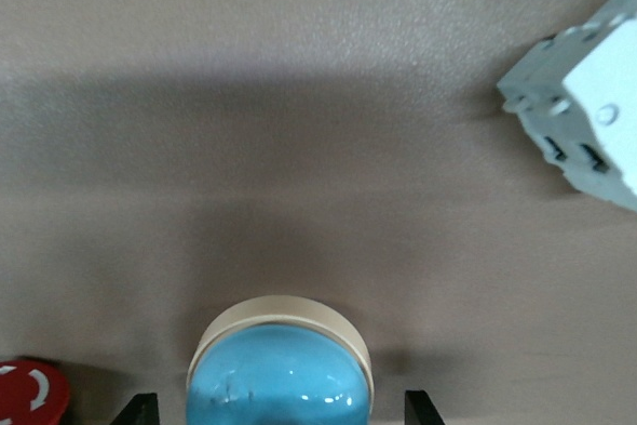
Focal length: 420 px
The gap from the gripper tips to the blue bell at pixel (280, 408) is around 4.9 cm.
